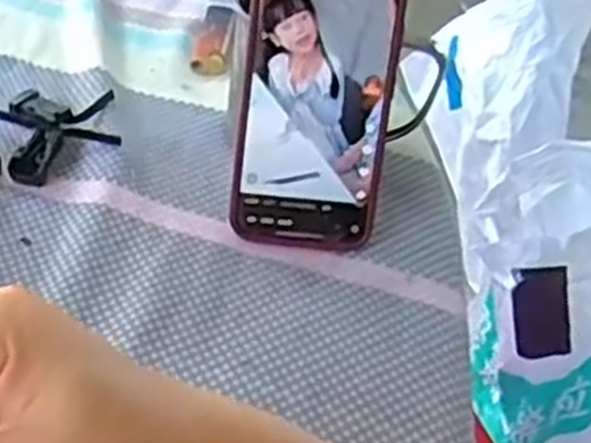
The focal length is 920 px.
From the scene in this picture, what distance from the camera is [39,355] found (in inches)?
9.52

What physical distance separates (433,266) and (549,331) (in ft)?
1.405

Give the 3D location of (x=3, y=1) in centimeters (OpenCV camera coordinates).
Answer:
(-21.4, -16.0, 67.0)

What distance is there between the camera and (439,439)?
0.418 metres

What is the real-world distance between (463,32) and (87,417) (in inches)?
42.31

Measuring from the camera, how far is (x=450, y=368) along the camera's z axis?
0.456m

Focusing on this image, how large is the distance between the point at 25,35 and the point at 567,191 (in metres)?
0.691

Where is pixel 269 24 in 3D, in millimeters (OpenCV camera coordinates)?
(-15, -99, 482)

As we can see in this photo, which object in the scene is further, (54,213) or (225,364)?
(54,213)

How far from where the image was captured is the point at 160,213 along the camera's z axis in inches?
19.90

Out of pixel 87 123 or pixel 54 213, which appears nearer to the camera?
pixel 54 213

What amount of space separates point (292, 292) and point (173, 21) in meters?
0.288

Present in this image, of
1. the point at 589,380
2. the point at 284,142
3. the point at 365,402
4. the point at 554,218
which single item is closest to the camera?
the point at 365,402

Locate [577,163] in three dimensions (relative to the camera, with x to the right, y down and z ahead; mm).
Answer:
(313, -62, 1101)

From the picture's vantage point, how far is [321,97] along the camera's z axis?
0.489m

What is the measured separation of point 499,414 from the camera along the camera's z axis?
1.021 metres

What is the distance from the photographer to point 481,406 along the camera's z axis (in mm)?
1061

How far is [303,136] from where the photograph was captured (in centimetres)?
49.2

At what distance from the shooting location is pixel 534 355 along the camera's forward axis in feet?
2.970

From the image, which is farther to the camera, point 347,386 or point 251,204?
point 251,204

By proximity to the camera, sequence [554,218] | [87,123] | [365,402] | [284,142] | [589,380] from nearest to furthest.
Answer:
[365,402], [284,142], [87,123], [589,380], [554,218]

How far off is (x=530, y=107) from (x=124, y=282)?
821mm

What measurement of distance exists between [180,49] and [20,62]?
0.110m
